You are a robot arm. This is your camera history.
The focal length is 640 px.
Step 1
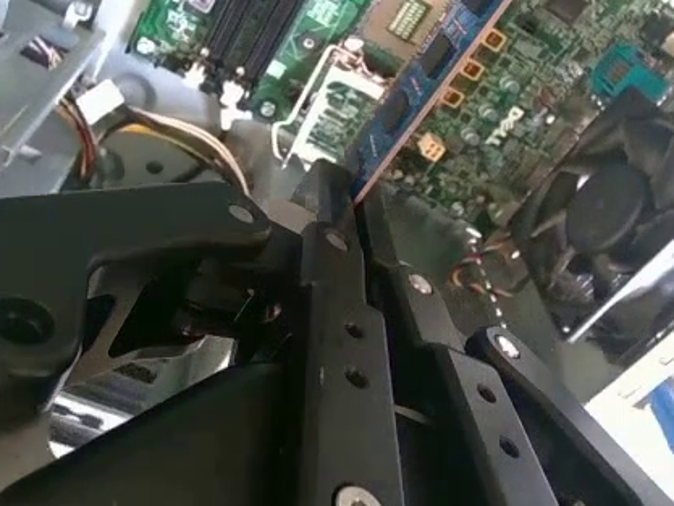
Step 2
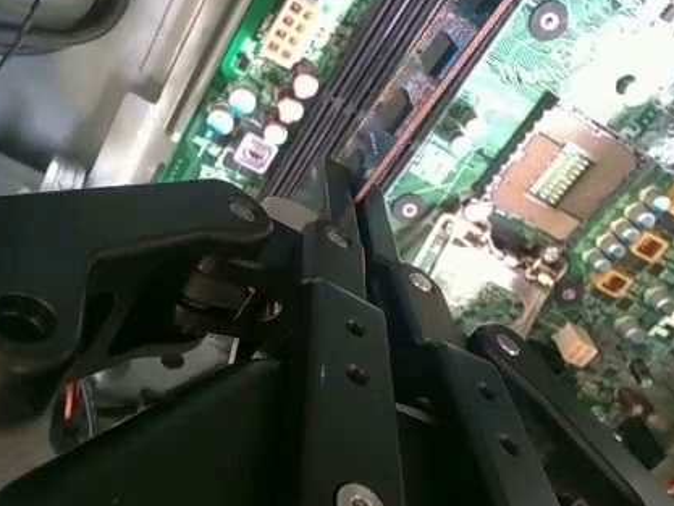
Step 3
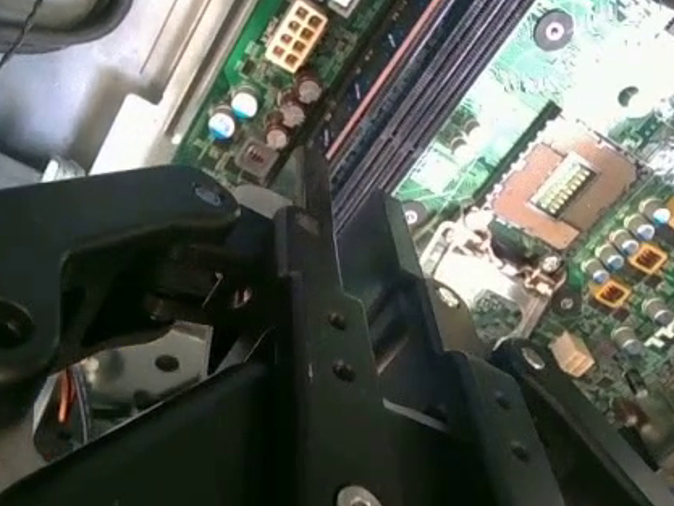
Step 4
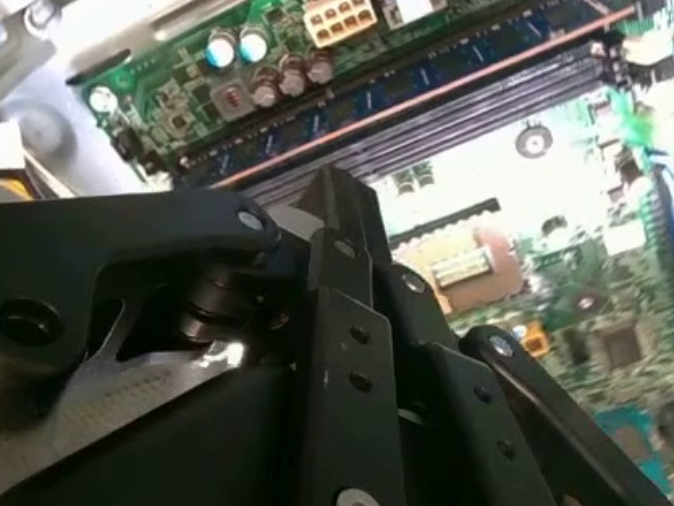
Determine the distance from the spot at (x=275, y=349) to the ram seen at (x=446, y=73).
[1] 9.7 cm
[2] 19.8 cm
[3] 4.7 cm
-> [1] 9.7 cm
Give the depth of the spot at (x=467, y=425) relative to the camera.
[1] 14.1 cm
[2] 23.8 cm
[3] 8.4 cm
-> [3] 8.4 cm
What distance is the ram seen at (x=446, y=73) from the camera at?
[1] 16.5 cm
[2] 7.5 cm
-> [1] 16.5 cm
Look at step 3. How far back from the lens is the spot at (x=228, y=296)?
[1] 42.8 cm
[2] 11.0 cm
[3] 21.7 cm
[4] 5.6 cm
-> [2] 11.0 cm
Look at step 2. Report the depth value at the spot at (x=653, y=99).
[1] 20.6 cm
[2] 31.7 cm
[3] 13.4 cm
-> [1] 20.6 cm
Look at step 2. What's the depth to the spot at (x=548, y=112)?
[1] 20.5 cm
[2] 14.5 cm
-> [1] 20.5 cm
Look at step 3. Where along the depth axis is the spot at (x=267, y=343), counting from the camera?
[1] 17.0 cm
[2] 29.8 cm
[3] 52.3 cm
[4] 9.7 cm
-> [4] 9.7 cm
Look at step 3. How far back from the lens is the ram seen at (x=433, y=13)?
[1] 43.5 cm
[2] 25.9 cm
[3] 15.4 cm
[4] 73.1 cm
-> [3] 15.4 cm
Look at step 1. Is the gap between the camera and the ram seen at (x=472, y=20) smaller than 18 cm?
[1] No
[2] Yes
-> [2] Yes
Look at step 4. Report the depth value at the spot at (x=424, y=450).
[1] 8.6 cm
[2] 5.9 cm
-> [1] 8.6 cm
